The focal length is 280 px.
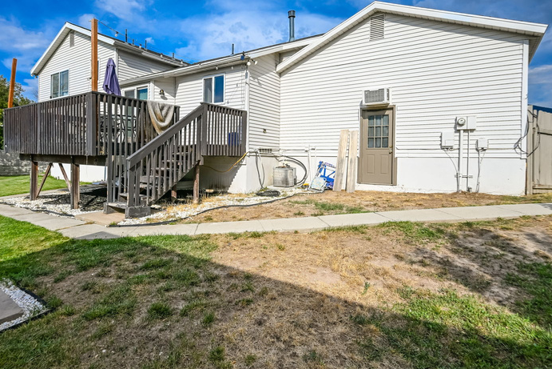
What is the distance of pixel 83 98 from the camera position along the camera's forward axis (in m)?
5.82

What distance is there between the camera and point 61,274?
3.12 metres

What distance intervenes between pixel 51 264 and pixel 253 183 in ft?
22.0

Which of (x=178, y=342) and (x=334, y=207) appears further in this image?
(x=334, y=207)

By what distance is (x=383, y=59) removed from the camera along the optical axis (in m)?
9.54

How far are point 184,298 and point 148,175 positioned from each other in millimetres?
3872

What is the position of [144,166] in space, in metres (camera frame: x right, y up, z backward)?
(-3.32, 0.46, -6.63)

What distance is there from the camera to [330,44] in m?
10.2

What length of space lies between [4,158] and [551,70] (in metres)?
41.8

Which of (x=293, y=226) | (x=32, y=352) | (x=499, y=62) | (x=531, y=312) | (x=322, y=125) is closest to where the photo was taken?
(x=32, y=352)

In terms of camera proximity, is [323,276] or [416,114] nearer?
[323,276]

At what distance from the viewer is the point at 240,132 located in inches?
357

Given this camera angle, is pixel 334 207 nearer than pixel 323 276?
No

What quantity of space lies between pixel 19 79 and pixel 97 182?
25.3 meters

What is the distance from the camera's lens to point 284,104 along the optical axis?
36.1 ft

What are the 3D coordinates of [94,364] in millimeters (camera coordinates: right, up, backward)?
(-1231, -1197, -1846)

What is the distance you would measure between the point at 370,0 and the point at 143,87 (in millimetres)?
9066

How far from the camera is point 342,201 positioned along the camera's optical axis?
7849 mm

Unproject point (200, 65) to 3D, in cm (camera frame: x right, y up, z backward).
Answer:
(-286, 442, -980)

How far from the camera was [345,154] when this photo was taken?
9899 mm

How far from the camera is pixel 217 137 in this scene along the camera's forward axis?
800 cm

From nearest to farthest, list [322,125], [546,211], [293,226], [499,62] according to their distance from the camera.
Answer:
[293,226] < [546,211] < [499,62] < [322,125]

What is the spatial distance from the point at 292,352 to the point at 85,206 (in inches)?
281
